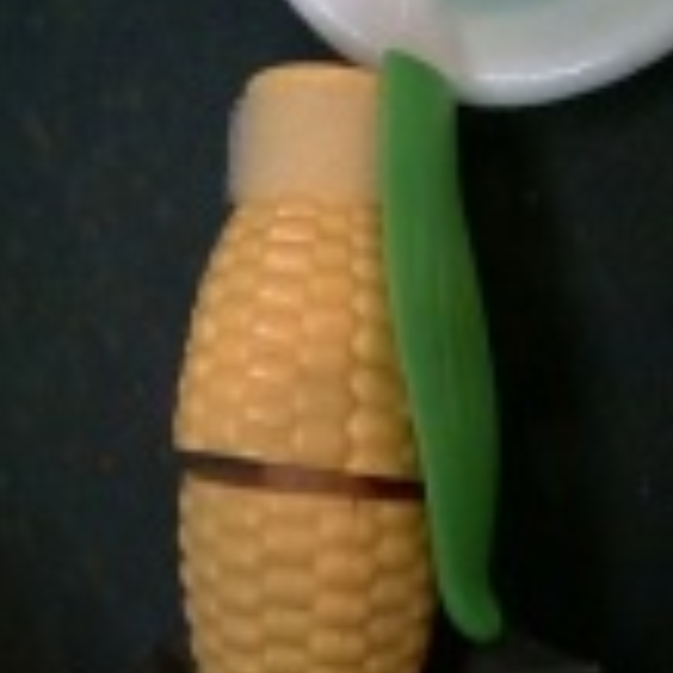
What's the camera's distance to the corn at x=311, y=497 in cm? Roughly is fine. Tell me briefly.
Around 13 centimeters.
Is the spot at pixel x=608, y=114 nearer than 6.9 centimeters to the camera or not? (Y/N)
N
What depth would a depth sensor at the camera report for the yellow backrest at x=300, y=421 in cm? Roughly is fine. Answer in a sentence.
I can't see the yellow backrest here.
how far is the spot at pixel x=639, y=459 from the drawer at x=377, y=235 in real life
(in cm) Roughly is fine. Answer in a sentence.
I can't find the drawer in this picture.
